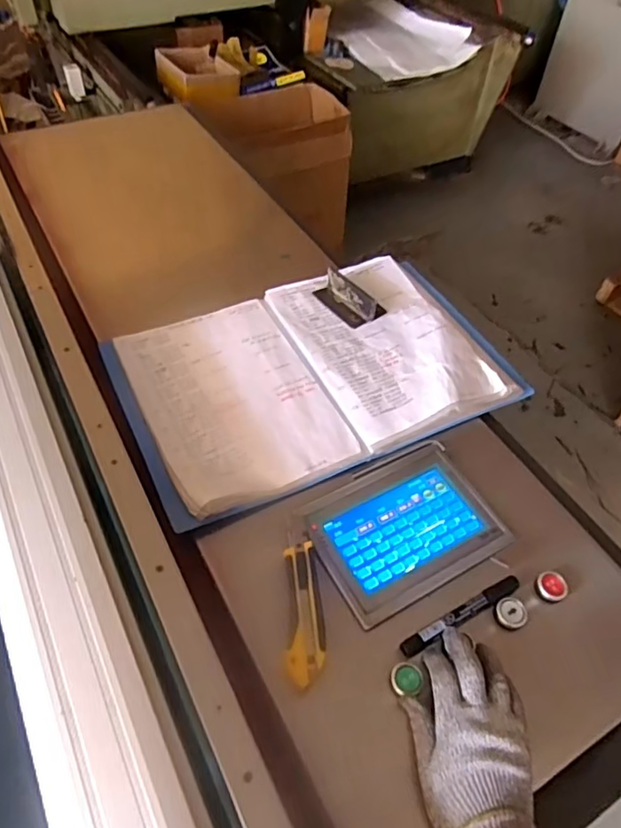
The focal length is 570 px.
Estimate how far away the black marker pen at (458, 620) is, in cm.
54.2
